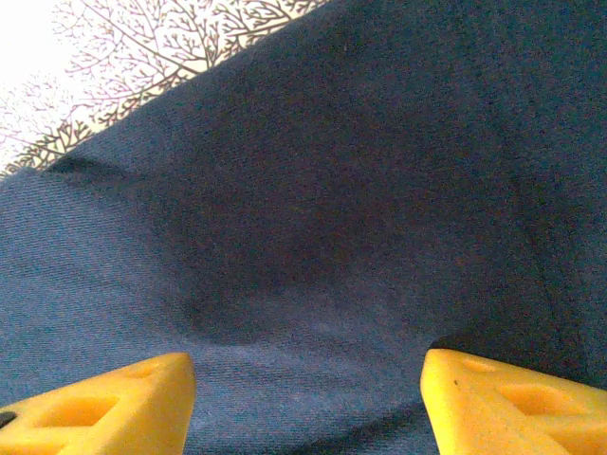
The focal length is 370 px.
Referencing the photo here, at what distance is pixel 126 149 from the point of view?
102 mm

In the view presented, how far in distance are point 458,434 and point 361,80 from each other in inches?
3.19

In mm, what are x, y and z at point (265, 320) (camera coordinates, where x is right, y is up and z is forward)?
(-12, -27, 105)

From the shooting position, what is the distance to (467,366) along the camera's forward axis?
79mm

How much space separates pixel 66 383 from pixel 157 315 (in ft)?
0.142

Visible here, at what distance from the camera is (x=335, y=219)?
0.096 m

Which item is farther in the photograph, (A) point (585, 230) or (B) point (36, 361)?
(B) point (36, 361)

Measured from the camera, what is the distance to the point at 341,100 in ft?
0.294

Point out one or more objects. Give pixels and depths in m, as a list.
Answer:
- flowered tabletop (142,57): 0.097 m

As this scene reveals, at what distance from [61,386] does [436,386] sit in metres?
0.116

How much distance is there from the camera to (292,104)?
92mm

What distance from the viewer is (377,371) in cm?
10.1

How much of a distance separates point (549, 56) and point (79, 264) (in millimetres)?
135

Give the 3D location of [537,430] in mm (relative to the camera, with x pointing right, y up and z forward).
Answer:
(35, -31, 56)

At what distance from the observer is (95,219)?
10.6cm

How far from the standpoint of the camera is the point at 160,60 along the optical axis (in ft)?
0.314

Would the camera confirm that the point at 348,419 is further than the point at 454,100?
Yes

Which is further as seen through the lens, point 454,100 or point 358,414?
point 358,414
